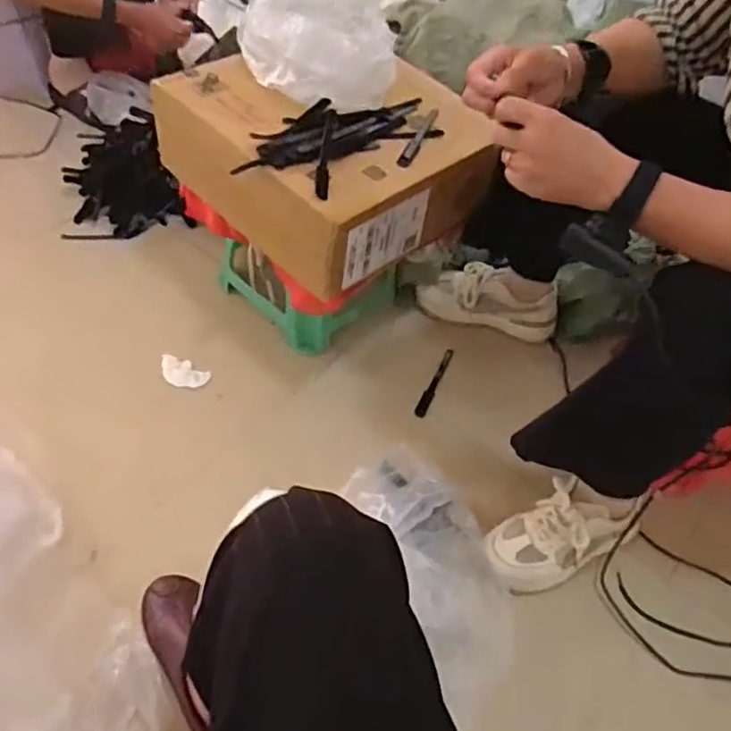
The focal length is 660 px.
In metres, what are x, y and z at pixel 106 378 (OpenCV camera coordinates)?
(-0.413, 0.021, 1.051)

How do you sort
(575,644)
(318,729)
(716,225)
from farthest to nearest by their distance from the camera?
(575,644) → (716,225) → (318,729)

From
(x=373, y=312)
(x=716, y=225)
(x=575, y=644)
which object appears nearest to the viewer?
(x=716, y=225)

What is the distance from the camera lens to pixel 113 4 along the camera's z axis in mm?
1373

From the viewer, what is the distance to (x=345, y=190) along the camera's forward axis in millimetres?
825

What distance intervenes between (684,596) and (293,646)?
738 mm

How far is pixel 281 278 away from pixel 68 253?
0.462m

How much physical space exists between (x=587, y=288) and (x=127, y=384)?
785 mm

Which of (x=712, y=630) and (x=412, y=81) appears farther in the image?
(x=412, y=81)

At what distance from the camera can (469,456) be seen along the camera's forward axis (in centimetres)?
100.7

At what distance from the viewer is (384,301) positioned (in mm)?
1177

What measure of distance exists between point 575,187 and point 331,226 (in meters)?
0.301

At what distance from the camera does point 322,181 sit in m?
0.820

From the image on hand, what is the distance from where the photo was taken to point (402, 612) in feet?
1.450

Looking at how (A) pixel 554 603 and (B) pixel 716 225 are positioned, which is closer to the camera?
(B) pixel 716 225

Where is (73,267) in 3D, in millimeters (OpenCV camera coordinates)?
(-519, -174, 1172)

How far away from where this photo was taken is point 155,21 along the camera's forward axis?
1457 millimetres

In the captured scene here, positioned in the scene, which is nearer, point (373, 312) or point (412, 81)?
point (412, 81)

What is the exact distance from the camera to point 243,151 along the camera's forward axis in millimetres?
817

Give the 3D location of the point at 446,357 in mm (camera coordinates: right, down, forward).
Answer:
(140, -13, 1138)

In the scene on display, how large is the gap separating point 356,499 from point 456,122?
561mm

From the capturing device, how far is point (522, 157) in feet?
2.045

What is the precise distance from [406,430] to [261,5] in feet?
2.164
